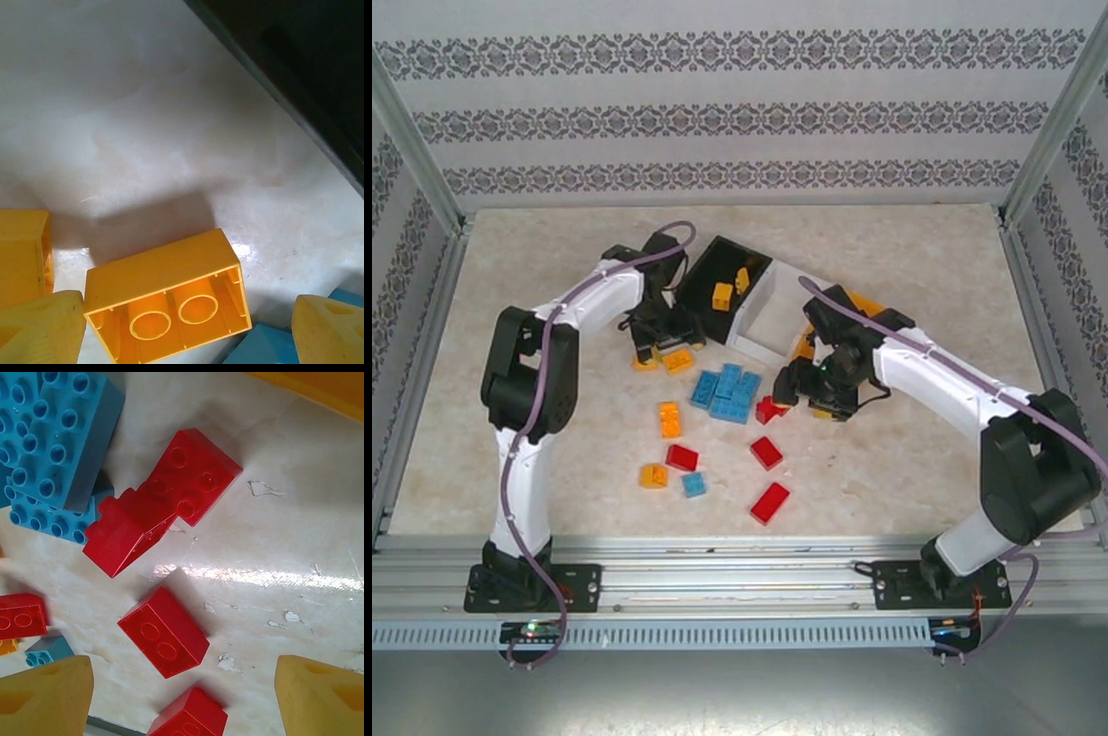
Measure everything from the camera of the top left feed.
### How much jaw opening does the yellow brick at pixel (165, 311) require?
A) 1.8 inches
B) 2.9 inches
A) 1.8 inches

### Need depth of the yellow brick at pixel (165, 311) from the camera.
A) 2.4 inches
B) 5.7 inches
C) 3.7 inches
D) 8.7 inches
C) 3.7 inches

